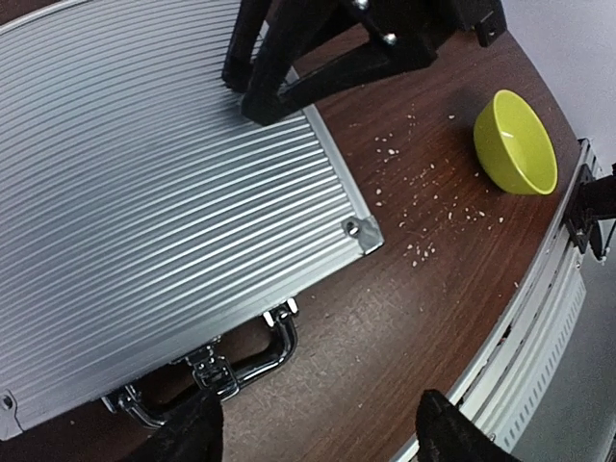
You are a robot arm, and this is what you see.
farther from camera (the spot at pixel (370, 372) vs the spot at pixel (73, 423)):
the spot at pixel (370, 372)
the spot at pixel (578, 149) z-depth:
45 centimeters
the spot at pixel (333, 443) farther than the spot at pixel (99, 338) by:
9 centimeters
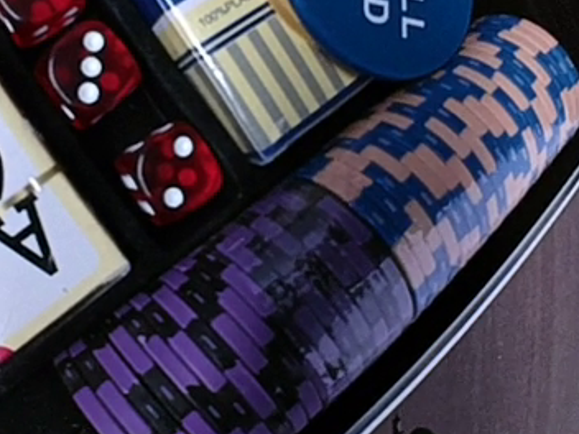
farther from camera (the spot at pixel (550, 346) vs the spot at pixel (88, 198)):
the spot at pixel (550, 346)
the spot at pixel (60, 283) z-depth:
9 centimeters
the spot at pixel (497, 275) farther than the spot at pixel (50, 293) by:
4 centimeters
